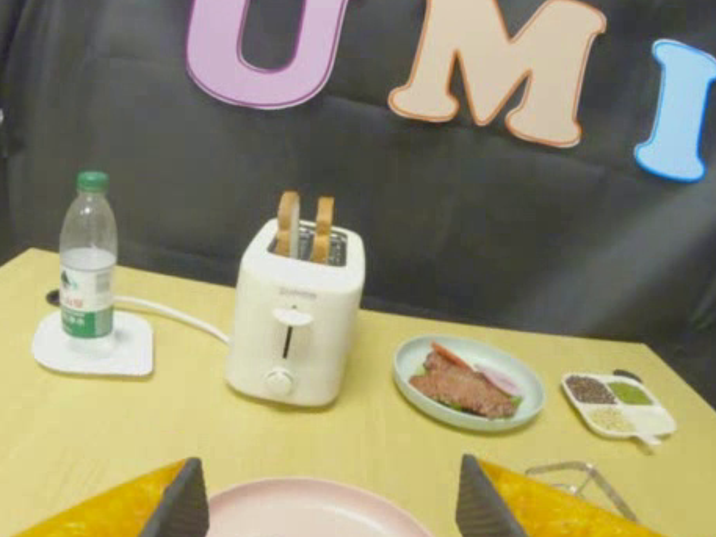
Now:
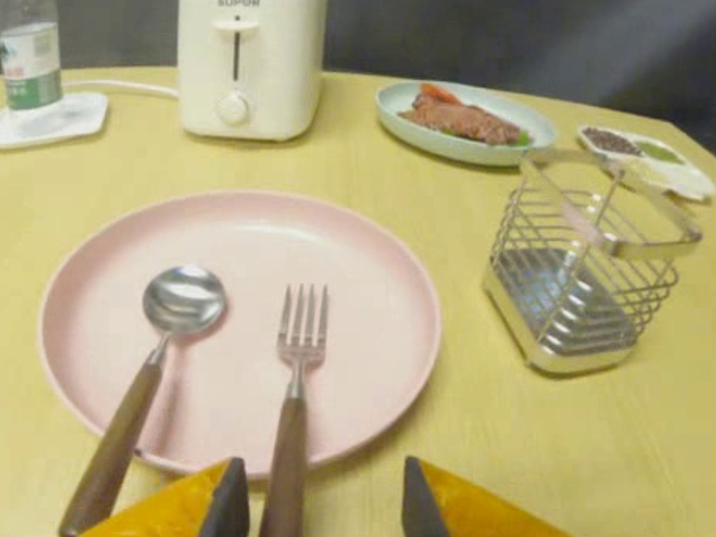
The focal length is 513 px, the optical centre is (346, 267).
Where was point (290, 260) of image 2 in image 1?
[337, 531]
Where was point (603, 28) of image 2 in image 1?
[595, 257]
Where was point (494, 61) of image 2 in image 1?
[495, 297]
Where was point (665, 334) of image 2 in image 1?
out of view
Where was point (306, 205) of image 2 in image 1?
[350, 493]
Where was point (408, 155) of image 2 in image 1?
[420, 421]
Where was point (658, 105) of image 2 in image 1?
[636, 330]
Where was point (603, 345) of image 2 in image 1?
out of view
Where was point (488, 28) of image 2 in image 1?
[491, 259]
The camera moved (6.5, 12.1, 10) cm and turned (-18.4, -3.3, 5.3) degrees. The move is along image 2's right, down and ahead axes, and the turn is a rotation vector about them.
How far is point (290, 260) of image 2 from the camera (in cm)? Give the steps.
In image 1: (337, 531)
Lens distortion: too large to triangulate
Depth ≈ 30.2 cm
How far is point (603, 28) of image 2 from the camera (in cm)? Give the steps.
In image 1: (595, 257)
Lens distortion: too large to triangulate
Depth ≈ 68.8 cm
